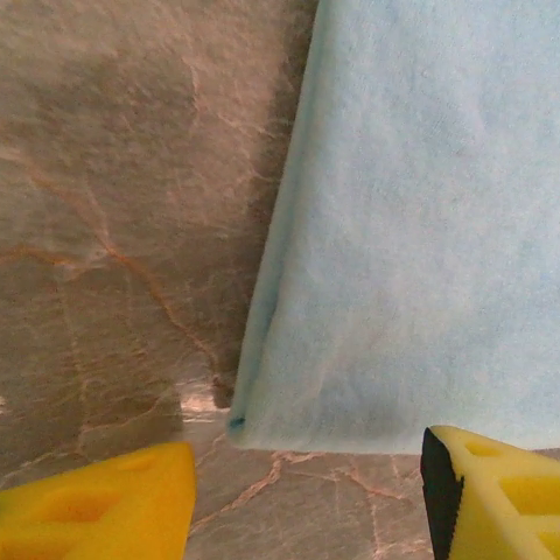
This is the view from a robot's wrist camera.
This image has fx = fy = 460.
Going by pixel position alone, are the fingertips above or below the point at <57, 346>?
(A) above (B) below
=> (B)
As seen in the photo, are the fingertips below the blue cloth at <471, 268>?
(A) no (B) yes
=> (B)
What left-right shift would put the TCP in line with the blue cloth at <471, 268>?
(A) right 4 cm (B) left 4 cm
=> (A)
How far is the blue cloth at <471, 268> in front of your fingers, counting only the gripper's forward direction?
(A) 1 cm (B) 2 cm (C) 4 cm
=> (C)
